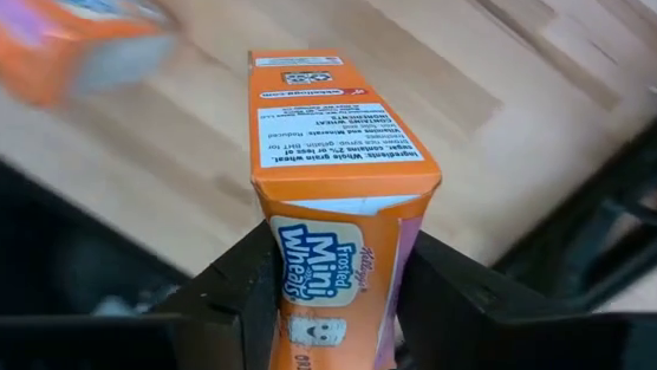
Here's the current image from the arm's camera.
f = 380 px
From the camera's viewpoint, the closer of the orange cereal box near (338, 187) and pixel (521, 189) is the orange cereal box near (338, 187).
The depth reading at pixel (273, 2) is 25.2 cm.
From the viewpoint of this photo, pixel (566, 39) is 24.0 cm away.
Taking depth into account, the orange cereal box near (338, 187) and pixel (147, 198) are 30.5 cm apart.
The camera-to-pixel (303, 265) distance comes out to 8.4 cm.
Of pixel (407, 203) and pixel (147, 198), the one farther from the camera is pixel (147, 198).
